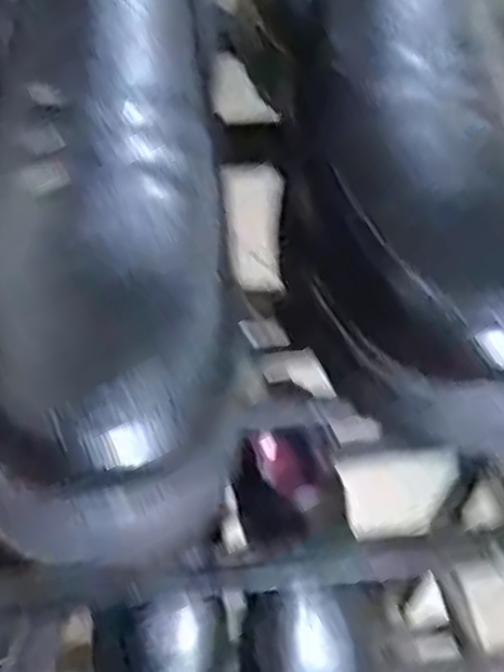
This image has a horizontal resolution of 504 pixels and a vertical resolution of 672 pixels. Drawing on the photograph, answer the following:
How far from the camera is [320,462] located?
68.0 cm

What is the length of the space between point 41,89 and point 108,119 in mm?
26

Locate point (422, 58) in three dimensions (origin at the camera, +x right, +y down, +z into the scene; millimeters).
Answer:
(56, -91, 276)

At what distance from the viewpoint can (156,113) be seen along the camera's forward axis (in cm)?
24.9

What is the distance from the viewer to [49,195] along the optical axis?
0.245 meters

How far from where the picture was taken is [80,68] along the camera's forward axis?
25.1cm

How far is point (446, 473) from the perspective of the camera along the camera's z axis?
856 millimetres

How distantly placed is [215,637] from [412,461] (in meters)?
0.283

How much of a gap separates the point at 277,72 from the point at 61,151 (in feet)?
0.422

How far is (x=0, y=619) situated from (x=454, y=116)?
432 mm

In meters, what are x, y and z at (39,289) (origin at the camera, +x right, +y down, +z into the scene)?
(-0.066, -0.015, 0.261)

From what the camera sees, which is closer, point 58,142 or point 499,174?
point 58,142

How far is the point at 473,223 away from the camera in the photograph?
0.946 ft

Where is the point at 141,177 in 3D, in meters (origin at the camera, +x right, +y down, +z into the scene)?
(-0.033, -0.047, 0.247)

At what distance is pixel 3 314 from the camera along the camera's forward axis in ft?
0.884

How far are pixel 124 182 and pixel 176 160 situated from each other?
1.7cm

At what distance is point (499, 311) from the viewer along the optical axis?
10.09 inches

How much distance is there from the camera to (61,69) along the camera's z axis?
0.831 ft

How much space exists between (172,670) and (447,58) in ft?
1.594
